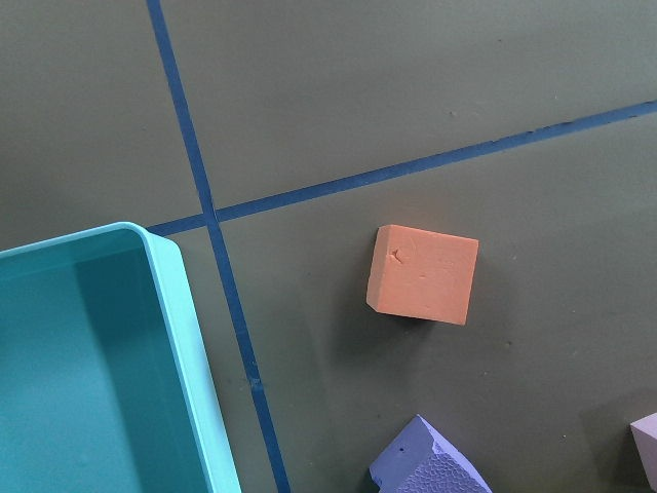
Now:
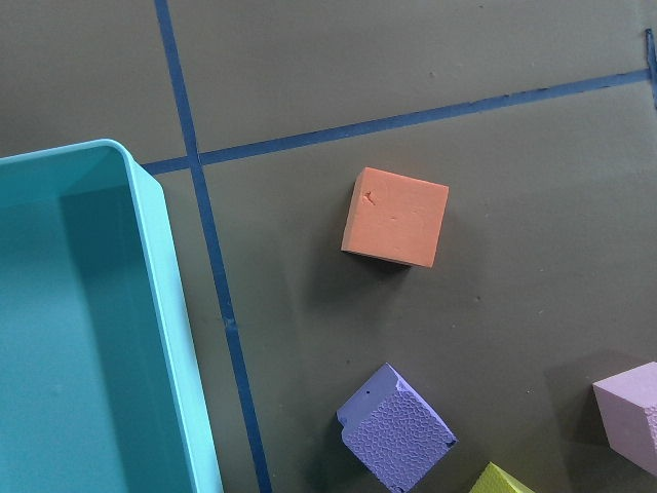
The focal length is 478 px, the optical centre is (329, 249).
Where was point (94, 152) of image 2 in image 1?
[112, 233]
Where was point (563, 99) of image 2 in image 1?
[589, 132]
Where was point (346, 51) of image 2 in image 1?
[362, 96]
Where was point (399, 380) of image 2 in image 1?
[435, 440]
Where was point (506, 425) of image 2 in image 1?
[543, 471]
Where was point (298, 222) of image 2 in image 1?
[320, 275]
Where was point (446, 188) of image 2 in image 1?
[475, 242]
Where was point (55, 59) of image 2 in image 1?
[62, 120]
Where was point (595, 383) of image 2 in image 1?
[633, 423]
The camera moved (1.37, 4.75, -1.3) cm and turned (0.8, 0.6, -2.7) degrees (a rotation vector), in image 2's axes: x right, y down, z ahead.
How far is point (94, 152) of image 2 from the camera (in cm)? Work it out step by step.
In image 1: (112, 233)
Lens distortion: small
Corrected for the turn = (112, 233) rotated by (-0.8, -0.6, 2.7) degrees = (107, 229)
Shift in y = 229 - 152 = 77 px
Pixels from centre = 229 - 249 = -20 px
Depth = (focal length * move down - pixels from centre * move ahead) / shift = (478 * 4.75 - (-20) * (-1.3)) / 77 = (2270.5 - 26) / 77 = 2244.5 / 77 = 29.1 cm
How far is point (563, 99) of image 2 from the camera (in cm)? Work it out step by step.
In image 1: (589, 132)
Lens distortion: small
Corrected for the turn = (589, 132) rotated by (-0.8, -0.6, 2.7) degrees = (587, 152)
Shift in y = 152 - 99 = 53 px
Pixels from centre = 152 - 249 = -97 px
Depth = (focal length * move down - pixels from centre * move ahead) / shift = (478 * 4.75 - (-97) * (-1.3)) / 53 = (2270.5 - 126.1) / 53 = 2144.4 / 53 = 40.5 cm
